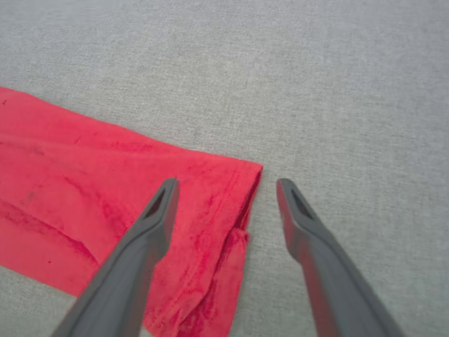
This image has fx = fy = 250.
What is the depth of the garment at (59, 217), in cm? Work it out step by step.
Actual span ~ 13.5 cm
Edge pixels: (38, 281), (93, 119)
Span in pixels = sqrt((93 - 38)**2 + (281 - 119)**2) = 171 px
Depth = focal length * actual span / span in pixels = 250 * 13.5 / 171 = 19.7 cm
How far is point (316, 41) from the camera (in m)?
0.237
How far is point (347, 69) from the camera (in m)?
0.219
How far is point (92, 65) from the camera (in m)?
0.252
